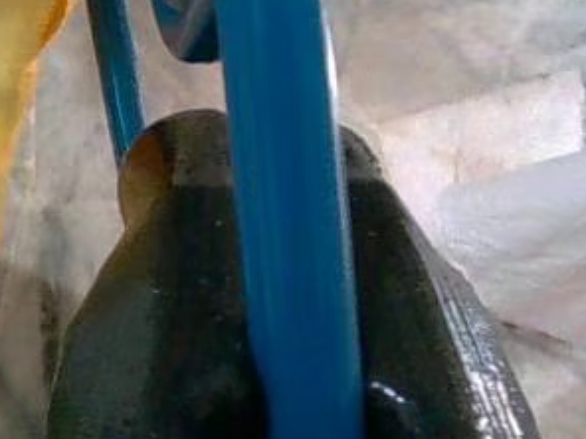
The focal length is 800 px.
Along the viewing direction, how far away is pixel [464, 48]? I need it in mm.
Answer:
1121
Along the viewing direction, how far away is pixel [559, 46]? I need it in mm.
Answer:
1216
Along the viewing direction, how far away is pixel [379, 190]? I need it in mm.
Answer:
88
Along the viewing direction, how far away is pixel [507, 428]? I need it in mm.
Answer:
65
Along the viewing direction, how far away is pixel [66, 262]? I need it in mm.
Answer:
787
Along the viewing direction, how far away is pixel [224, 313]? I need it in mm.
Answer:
65
